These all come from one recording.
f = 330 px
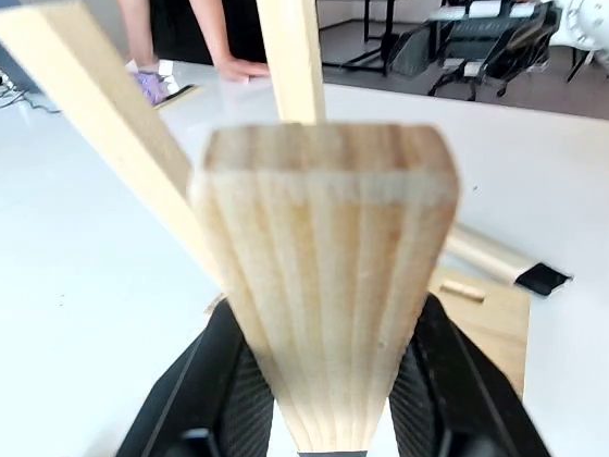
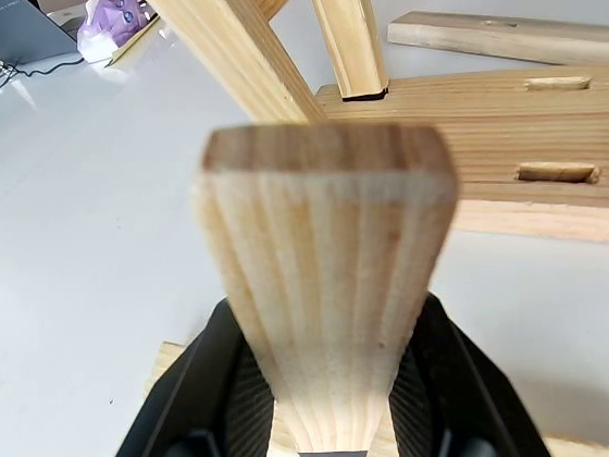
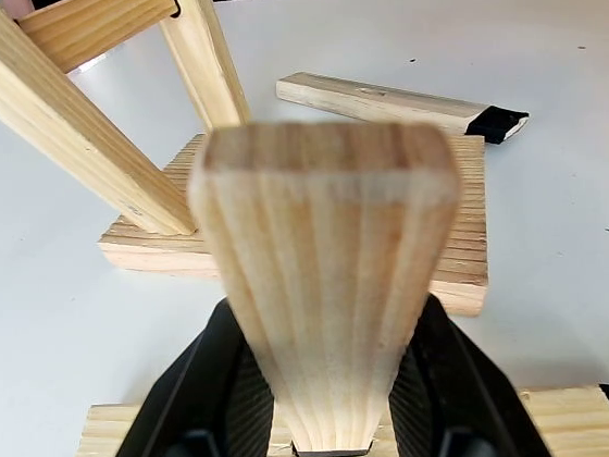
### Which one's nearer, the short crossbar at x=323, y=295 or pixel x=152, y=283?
the short crossbar at x=323, y=295

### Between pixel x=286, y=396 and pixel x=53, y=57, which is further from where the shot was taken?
pixel x=53, y=57

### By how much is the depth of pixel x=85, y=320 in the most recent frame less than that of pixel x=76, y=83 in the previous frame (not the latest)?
442 mm

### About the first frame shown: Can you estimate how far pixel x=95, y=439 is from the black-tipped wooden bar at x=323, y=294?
roughly 261 mm

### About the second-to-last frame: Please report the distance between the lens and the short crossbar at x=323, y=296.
roughly 51 mm

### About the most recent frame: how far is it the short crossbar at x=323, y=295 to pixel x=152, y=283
roughly 198 mm

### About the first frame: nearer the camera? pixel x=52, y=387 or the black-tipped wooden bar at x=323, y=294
the black-tipped wooden bar at x=323, y=294

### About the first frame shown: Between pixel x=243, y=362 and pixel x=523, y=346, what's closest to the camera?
pixel x=243, y=362

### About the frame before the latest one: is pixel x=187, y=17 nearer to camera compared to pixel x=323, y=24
yep

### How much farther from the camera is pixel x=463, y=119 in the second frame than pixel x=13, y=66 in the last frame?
94 mm

